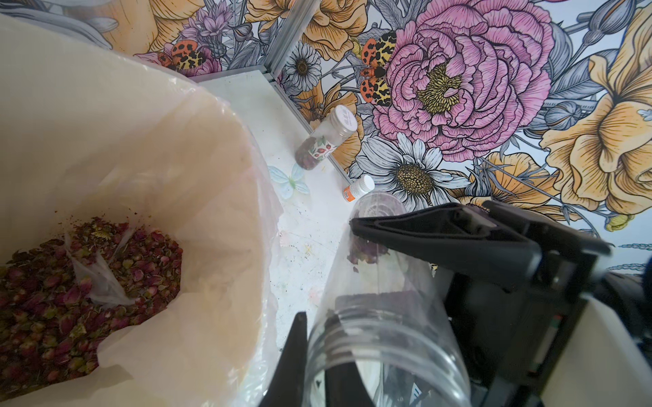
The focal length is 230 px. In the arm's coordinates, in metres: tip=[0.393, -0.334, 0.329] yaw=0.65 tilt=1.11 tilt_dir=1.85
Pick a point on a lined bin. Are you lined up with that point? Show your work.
Lined bin: at (218, 141)
Going straight down, the gripper lands at: (263, 329)
Offset right in the picture ≈ -0.046 m
Offset up in the picture ≈ 0.132 m
Picture right, in the arm's axes = (cos(yaw), sin(yaw)) = (cos(0.65), sin(0.65)) = (0.796, 0.605)
Picture up, in the arm's axes = (-sin(yaw), cos(yaw)) = (-0.605, 0.796)
Move = offset right × picture right + offset up × picture up = -0.046 × (0.796, 0.605) + 0.132 × (-0.605, 0.796) = (-0.116, 0.077) m
Goal = tip + move = (0.393, -0.334) + (-0.116, 0.077) = (0.277, -0.257) m
Length of the move = √((-0.116)² + 0.077²) = 0.139 m
Lined up (within 0.02 m)? 0.139 ≥ 0.02, so no
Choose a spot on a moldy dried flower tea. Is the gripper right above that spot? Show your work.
Moldy dried flower tea: at (70, 282)
Going straight down, the gripper lands at: (263, 329)
Offset right in the picture ≈ -0.129 m
Offset up in the picture ≈ 0.047 m
Picture right, in the arm's axes = (cos(yaw), sin(yaw)) = (cos(0.65), sin(0.65)) = (0.796, 0.605)
Picture up, in the arm's axes = (-sin(yaw), cos(yaw)) = (-0.605, 0.796)
Move = offset right × picture right + offset up × picture up = -0.129 × (0.796, 0.605) + 0.047 × (-0.605, 0.796) = (-0.131, -0.041) m
Goal = tip + move = (0.393, -0.334) + (-0.131, -0.041) = (0.262, -0.375) m
Length of the move = √((-0.131)² + (-0.041)²) = 0.137 m
Lined up (within 0.02 m)? 0.137 ≥ 0.02, so no
